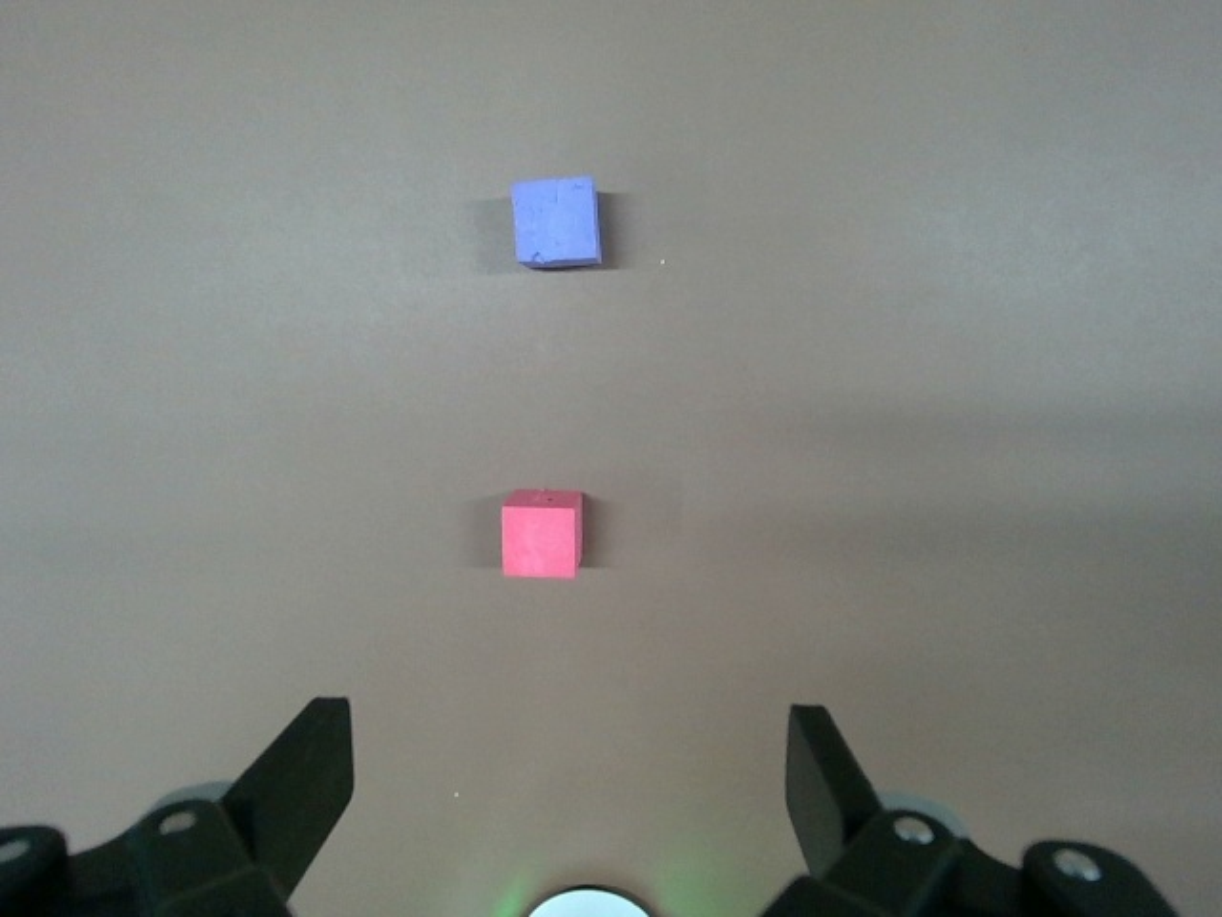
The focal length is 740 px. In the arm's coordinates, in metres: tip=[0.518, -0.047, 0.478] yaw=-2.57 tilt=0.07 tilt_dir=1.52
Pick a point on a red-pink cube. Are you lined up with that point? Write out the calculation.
Red-pink cube: at (541, 533)
Spot straight below the gripper: (628, 457)
Gap right in the picture ~ -0.070 m
Gap up in the picture ~ -0.054 m
Picture right, in the arm's axes = (cos(yaw), sin(yaw)) = (cos(-2.57), sin(-2.57)) = (-0.841, -0.541)
Picture up, in the arm's axes = (-sin(yaw), cos(yaw)) = (0.541, -0.841)
Move = gap right * picture right + gap up * picture up = -0.070 * (-0.841, -0.541) + (-0.054) * (0.541, -0.841) = (0.030, 0.083) m
Goal = tip + move = (0.518, -0.047) + (0.030, 0.083) = (0.548, 0.036) m
Length of the move = sqrt(0.030**2 + 0.083**2) = 0.088 m
Lined up (within 0.02 m)? 0.088 >= 0.02, so no
